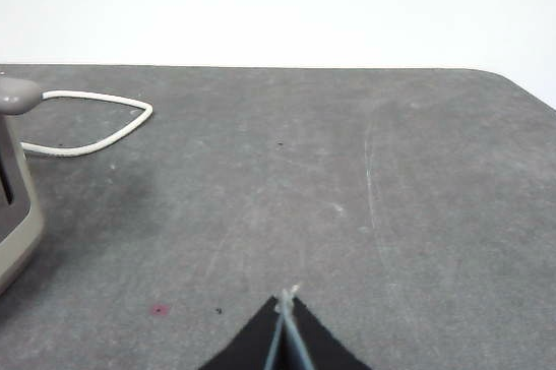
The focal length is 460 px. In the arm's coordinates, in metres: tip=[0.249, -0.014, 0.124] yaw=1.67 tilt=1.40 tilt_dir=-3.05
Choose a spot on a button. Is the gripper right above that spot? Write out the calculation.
Button: pixel (3, 94)
Going straight down, the gripper lands: below the picture
Error right in the picture ≈ -0.146 m
Error up in the picture ≈ 0.127 m
Picture right, in the arm's axes = (cos(yaw), sin(yaw)) = (cos(1.67), sin(1.67)) = (-0.099, 0.995)
Picture up, in the arm's axes = (-sin(yaw), cos(yaw)) = (-0.995, -0.099)
Move = error right × picture right + error up × picture up = -0.146 × (-0.099, 0.995) + 0.127 × (-0.995, -0.099) = (-0.112, -0.158) m
Goal = tip + move = (0.249, -0.014) + (-0.112, -0.158) = (0.137, -0.172) m
Distance to move = √((-0.112)² + (-0.158)²) = 0.194 m
Lined up (within 0.02 m)? 0.194 ≥ 0.02, so no
